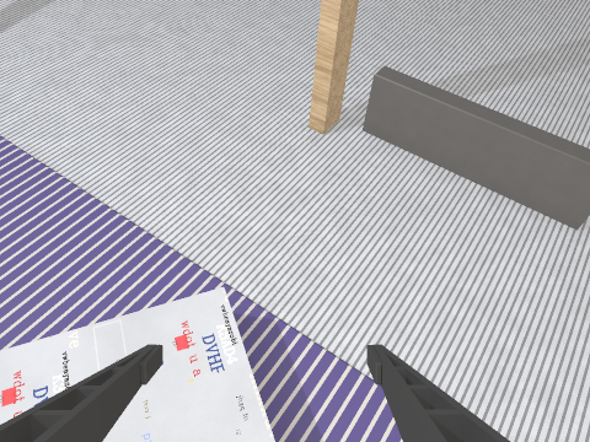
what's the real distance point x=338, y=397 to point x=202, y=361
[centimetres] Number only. 9.3
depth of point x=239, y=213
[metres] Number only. 1.437
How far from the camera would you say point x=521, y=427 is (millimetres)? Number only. 1068
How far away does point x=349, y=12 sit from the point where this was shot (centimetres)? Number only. 140.4
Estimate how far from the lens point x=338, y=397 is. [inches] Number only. 12.0
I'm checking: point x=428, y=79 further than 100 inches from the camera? No
